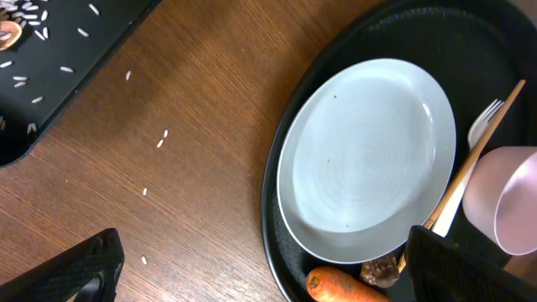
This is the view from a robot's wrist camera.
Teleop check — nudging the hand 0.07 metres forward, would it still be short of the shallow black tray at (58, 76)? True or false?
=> true
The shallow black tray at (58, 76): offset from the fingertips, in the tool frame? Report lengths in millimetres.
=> The hand-frame displacement from the fingertips to the shallow black tray at (58, 76) is 132 millimetres left, 27 millimetres up and 112 millimetres forward.
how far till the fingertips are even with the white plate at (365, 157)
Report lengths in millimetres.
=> Looking down the gripper's axis, the fingertips are behind the white plate at (365, 157) by 170 millimetres.
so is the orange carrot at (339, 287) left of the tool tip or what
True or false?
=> false
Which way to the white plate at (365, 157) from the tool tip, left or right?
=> The white plate at (365, 157) is positioned to the gripper's right.
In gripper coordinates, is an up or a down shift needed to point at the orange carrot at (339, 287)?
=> For pointing at the orange carrot at (339, 287), the required vertical shift in the gripper's frame is down.
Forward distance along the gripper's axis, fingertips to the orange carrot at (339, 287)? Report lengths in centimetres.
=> Moving straight along its axis, the tool tip reaches the level of the orange carrot at (339, 287) after 11.0 centimetres.
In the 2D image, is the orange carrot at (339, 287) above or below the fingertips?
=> The orange carrot at (339, 287) appears below the fingertips in the 2D image.
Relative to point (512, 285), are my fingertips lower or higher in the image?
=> The fingertips are higher in the image.
